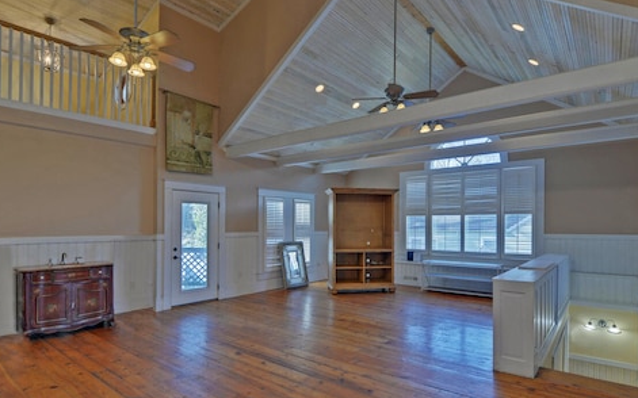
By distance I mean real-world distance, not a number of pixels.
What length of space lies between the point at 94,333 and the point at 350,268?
4701 mm

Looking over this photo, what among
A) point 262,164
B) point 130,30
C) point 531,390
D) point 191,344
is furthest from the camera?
point 262,164

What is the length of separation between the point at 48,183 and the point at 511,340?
6058 millimetres

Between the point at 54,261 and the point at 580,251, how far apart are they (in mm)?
8697

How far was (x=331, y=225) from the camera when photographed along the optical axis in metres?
8.02

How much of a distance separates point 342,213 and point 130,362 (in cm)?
530

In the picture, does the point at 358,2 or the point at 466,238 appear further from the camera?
the point at 466,238

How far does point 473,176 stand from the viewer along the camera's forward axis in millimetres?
8255

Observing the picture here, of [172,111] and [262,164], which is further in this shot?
[262,164]

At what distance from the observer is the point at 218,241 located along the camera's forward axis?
720 centimetres

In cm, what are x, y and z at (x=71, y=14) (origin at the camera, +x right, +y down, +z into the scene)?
(-409, -305, 643)

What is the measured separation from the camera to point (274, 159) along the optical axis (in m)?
8.28

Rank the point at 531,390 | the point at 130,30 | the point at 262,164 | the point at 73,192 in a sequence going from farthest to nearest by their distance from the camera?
the point at 262,164
the point at 73,192
the point at 130,30
the point at 531,390

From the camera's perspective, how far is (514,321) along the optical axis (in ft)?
12.0

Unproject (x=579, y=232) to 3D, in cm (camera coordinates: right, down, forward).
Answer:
(487, 63, 700)

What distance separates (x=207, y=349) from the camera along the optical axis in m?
4.33

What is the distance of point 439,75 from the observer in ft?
26.4

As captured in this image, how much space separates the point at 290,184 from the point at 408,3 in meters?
4.56

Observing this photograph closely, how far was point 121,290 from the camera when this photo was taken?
605 cm

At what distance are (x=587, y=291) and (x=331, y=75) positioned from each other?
606 cm

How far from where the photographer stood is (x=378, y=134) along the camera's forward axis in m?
9.14

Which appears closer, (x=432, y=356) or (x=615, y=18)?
(x=615, y=18)

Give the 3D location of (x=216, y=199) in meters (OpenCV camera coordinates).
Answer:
(-1.93, 0.02, 7.20)
